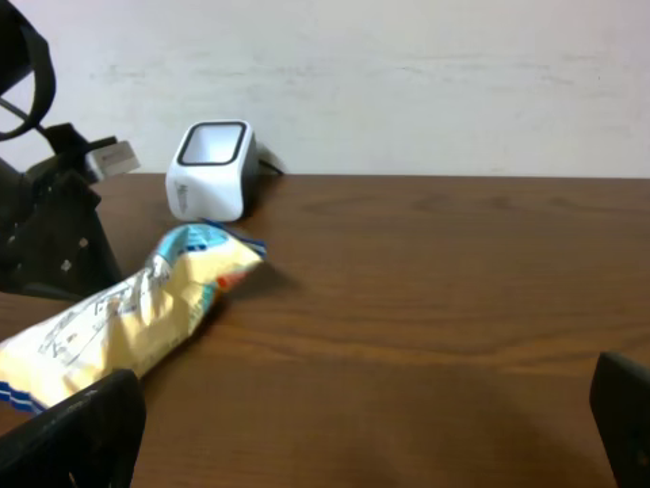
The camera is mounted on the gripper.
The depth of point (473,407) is 277 mm.
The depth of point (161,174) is 663 mm.
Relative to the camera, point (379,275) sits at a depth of 407 mm.
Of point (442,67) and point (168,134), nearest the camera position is point (442,67).
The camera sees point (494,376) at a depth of 297 mm.
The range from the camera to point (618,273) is 382 mm.
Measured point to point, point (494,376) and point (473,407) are 32 mm apart.
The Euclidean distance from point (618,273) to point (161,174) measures 594 mm.
